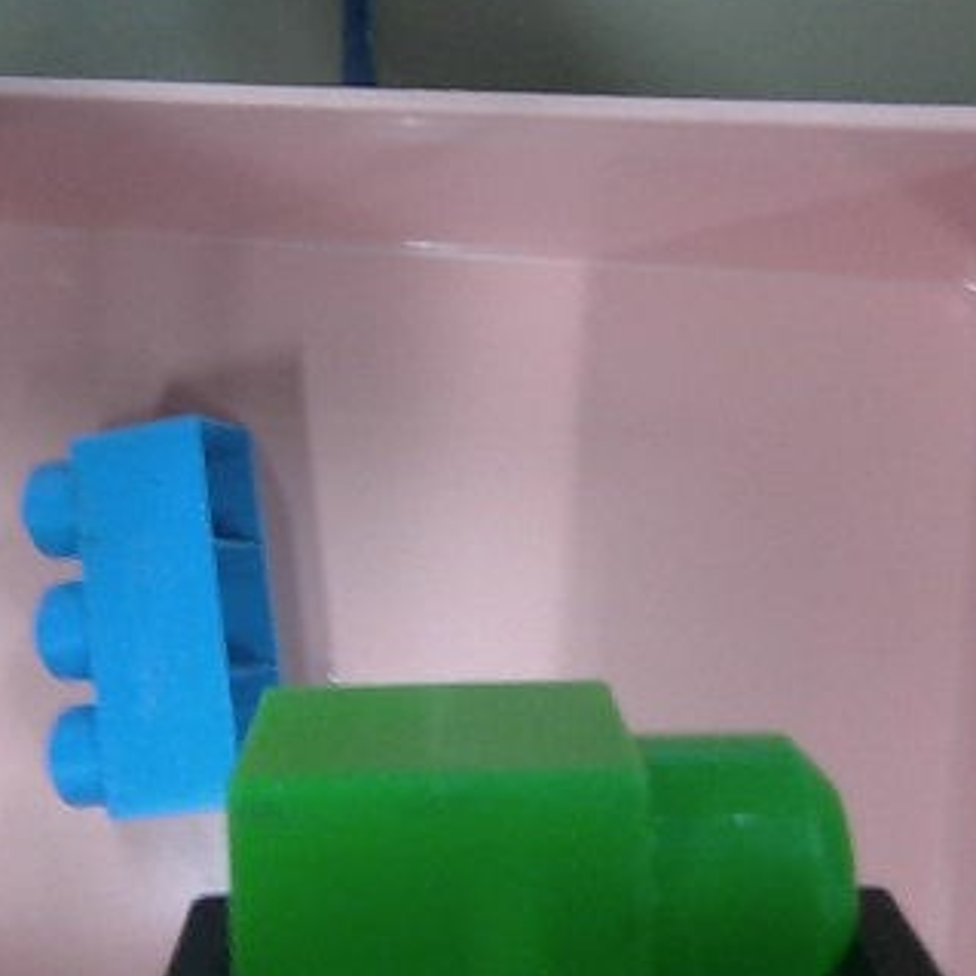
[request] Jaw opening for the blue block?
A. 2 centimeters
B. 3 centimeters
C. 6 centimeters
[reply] C. 6 centimeters
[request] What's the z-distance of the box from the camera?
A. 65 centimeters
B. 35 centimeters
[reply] B. 35 centimeters
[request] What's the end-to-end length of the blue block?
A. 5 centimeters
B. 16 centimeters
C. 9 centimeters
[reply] C. 9 centimeters
